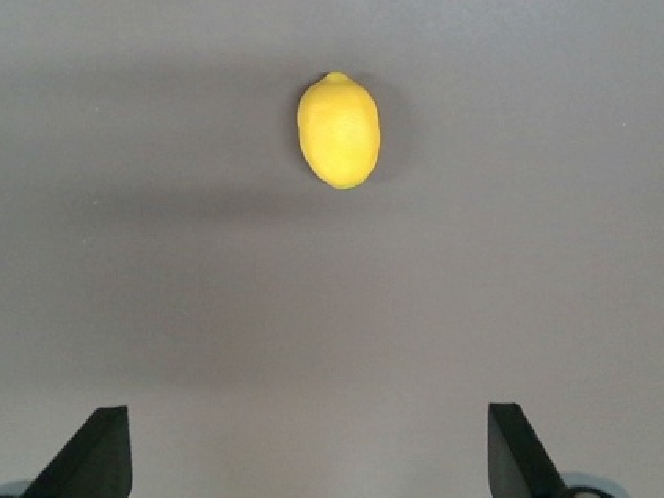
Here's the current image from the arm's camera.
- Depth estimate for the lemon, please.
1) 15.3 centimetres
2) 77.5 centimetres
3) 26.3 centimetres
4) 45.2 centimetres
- 4
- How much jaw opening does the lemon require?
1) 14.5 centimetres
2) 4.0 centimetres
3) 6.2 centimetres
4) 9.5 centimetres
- 3
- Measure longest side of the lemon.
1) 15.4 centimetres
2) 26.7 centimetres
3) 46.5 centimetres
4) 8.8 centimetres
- 4
